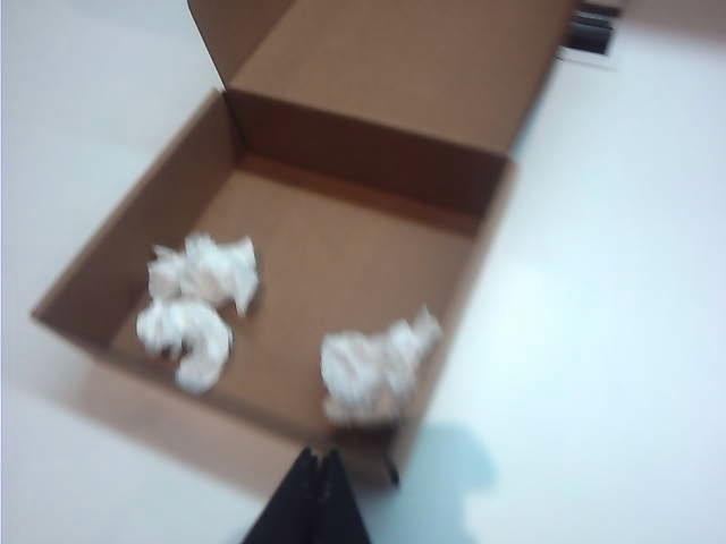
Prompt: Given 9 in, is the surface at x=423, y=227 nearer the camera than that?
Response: no

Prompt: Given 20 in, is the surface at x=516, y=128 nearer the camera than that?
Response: yes

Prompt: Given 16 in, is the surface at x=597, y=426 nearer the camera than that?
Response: yes

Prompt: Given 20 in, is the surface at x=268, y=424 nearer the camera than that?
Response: yes

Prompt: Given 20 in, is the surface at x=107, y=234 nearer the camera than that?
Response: yes

